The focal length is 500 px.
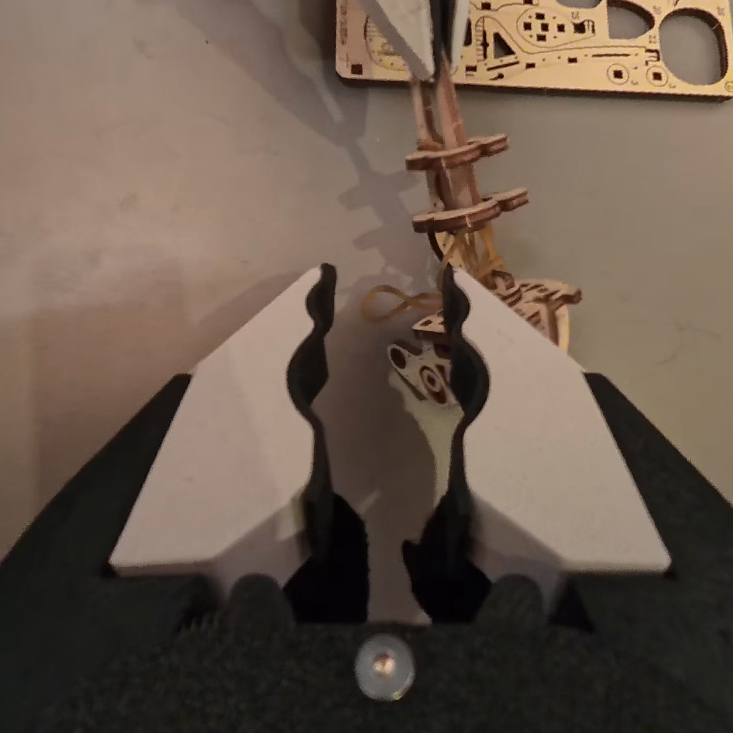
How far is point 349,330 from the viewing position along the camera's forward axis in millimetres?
185

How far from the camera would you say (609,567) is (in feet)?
0.21

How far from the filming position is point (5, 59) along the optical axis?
0.18 metres

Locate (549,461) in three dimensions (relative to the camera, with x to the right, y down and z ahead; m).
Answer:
(0.028, 0.014, 0.076)

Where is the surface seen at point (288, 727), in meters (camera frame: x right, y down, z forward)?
(-0.007, 0.033, 0.049)

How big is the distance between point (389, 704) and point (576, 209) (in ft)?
0.61

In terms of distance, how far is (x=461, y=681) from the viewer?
5.1cm

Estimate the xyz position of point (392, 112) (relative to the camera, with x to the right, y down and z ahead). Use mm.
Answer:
(11, -101, 189)

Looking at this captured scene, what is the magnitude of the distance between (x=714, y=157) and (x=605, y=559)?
8.09 inches

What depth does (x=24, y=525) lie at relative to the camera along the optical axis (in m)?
0.18

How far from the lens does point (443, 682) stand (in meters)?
0.05

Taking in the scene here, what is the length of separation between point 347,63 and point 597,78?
10.1 centimetres

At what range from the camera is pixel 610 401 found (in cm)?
8.6

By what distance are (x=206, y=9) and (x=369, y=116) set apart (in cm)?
7.7

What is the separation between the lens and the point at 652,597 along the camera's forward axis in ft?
0.20

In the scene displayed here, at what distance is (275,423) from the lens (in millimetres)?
85
